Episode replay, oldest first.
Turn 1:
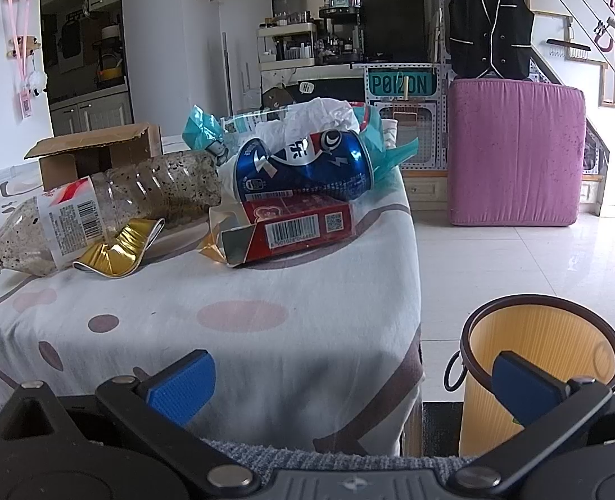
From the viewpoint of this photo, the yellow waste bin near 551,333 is 60.2 cm away.
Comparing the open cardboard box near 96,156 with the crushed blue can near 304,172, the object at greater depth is the open cardboard box.
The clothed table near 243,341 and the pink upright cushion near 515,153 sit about 208.3 cm from each other.
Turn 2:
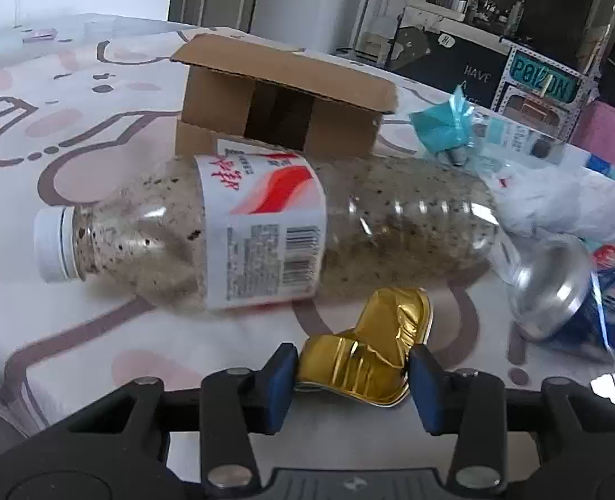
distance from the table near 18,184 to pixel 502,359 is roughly 32.5 cm
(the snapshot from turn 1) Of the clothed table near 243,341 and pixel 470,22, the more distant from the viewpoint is pixel 470,22.
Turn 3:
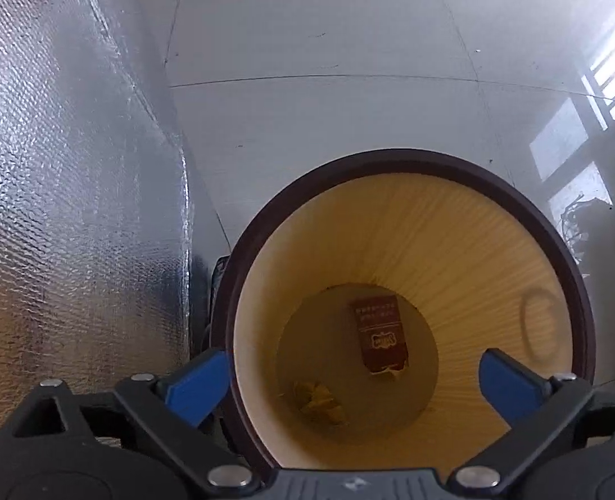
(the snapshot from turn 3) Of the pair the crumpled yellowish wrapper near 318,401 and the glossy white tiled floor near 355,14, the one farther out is the glossy white tiled floor.
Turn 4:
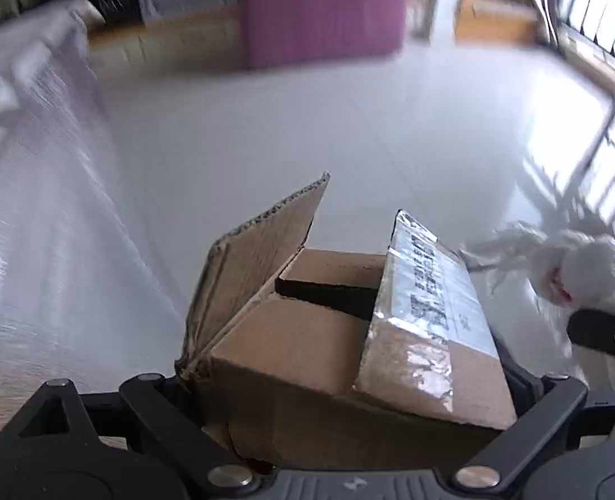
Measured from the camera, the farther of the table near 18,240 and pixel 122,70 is pixel 122,70.
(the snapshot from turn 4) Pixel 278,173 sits 129.3 cm from the camera.
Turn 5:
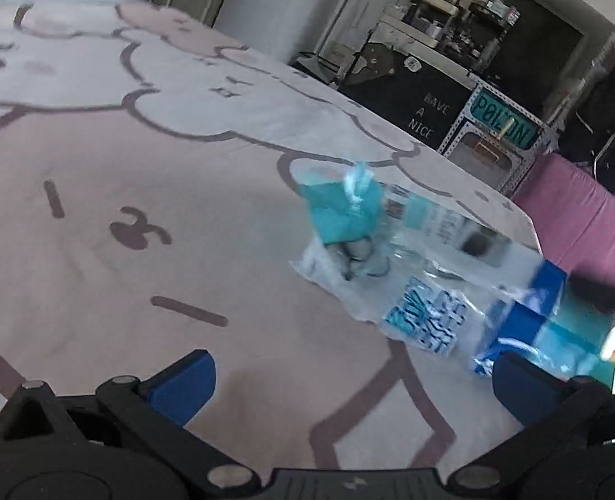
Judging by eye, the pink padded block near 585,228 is 164.4 cm from the camera.
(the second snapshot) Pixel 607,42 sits 143.8 cm from the camera.
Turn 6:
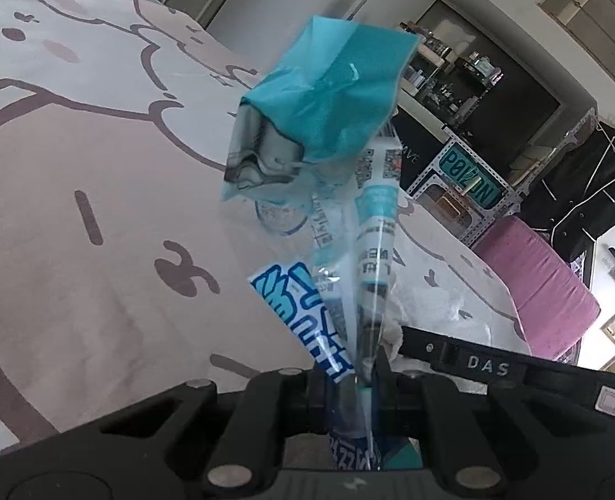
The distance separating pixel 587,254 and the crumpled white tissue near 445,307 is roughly 195.1 cm.
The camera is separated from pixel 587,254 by 183.2 cm.
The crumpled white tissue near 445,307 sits 39.0 cm from the camera.
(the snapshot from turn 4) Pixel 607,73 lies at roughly 176.9 cm from the camera.
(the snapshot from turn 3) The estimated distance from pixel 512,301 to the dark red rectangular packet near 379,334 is 18.6 cm.
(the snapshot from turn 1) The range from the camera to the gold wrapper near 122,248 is 28.1 cm.
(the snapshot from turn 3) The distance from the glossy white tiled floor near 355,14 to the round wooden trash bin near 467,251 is 94.7 cm.
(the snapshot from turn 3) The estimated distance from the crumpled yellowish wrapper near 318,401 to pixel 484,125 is 77.7 cm.
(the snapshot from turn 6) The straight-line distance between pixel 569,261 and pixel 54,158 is 220.0 cm.
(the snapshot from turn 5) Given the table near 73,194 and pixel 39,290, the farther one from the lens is the table near 73,194.
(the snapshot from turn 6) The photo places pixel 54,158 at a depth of 20.5 cm.
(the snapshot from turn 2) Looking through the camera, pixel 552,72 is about 167.5 cm away.
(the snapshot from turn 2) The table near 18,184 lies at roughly 24.4 cm from the camera.
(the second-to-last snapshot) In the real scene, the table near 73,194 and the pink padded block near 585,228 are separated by 201.5 cm, point to point.
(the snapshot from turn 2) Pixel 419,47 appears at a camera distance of 203.3 cm.
